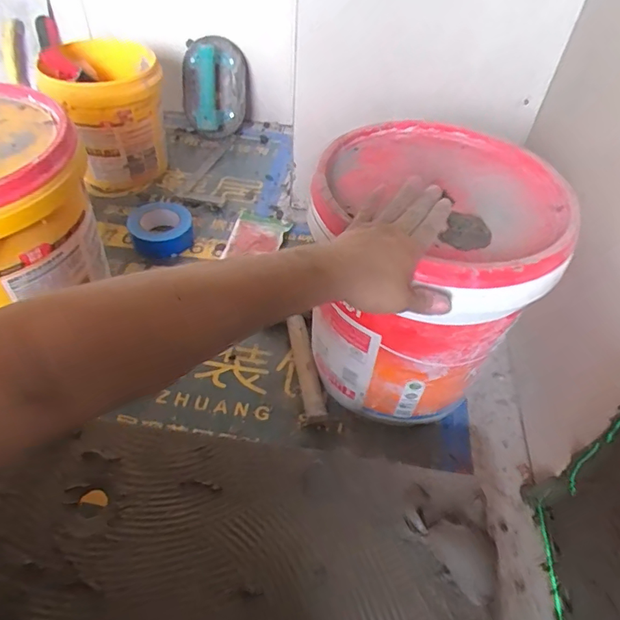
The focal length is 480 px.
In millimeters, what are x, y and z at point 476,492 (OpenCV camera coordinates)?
(198, 217, 567)

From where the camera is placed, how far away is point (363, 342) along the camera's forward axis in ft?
2.005

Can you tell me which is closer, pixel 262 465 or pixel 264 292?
pixel 264 292

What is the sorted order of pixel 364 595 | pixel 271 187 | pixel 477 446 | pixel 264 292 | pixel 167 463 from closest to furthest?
pixel 264 292, pixel 364 595, pixel 167 463, pixel 477 446, pixel 271 187

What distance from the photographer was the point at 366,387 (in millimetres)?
683

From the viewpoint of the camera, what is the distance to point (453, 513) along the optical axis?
1.814ft

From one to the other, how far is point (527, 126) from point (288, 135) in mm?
619

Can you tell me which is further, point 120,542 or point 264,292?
point 120,542

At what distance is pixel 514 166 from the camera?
62.7cm

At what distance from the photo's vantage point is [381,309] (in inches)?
16.98

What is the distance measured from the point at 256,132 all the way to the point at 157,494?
1.018 m

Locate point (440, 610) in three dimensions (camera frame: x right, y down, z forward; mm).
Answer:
(135, 311, 493)

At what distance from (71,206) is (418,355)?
47.1cm

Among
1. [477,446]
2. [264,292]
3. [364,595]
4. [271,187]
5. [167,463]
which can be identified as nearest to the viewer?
[264,292]

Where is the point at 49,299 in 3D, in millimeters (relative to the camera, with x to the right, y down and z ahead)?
(-148, -6, 270)

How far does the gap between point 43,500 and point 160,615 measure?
0.592ft

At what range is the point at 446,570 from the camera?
519 millimetres

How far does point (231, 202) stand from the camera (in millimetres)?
1073

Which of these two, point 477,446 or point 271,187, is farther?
point 271,187

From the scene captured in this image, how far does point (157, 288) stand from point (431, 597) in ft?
1.418

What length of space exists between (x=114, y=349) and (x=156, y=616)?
0.338 meters

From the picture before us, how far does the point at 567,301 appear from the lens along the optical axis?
588 millimetres

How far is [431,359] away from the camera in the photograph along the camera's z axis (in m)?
0.584
